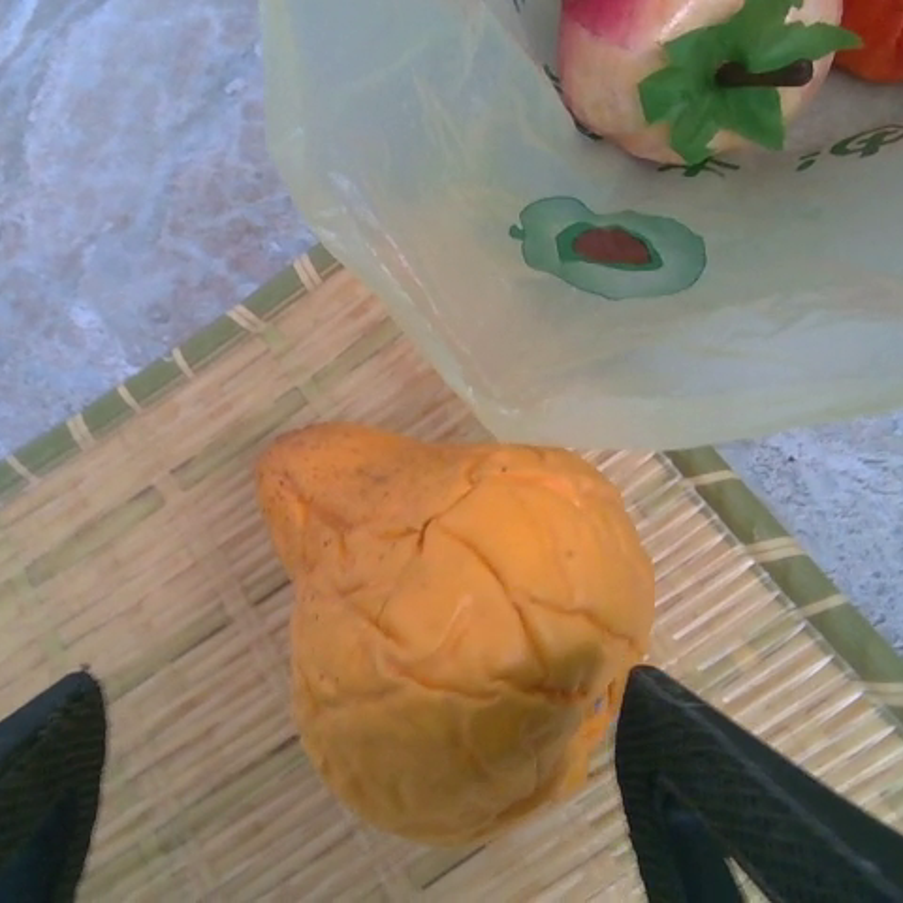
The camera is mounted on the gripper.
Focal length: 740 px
Would a block dropped immediately to the image-left of the green leaf crowd the space between the green leaf and the orange pear-shaped fruit seen at x=458, y=621?
Answer:
yes
If the camera may only move in a straight line, which of the green leaf or the orange pear-shaped fruit seen at x=458, y=621 is the shorter trip to bump?
Answer:
the orange pear-shaped fruit
From the camera's viewpoint, should the green leaf be moved left or right to close the sideways gap to the orange pear-shaped fruit seen at x=458, y=621?
Answer:
left
With one ping from a sonar on the camera, would it pick up the echo off the orange pear-shaped fruit seen at x=458, y=621 before the one off the green leaf?
Answer:
yes
